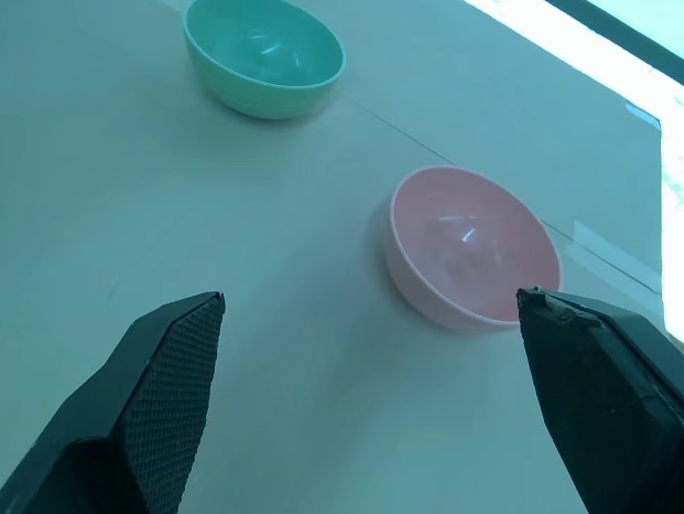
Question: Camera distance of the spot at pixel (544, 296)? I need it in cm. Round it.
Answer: 9 centimetres.

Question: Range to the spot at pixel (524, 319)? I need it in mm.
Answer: 98 millimetres.

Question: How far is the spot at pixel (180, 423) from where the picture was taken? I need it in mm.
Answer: 74 millimetres.

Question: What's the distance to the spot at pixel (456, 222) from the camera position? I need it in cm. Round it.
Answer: 35 centimetres.

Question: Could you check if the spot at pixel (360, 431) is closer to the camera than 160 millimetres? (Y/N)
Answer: N.

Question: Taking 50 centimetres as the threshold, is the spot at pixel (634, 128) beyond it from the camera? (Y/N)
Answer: Y.

